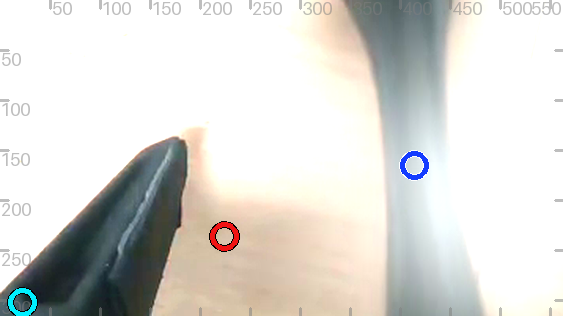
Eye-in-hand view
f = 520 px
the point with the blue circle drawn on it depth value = 118 millimeters.
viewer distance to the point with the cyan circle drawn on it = 78 millimeters.
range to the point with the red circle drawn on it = 132 millimeters.
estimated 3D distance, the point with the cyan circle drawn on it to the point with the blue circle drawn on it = 81 millimeters.
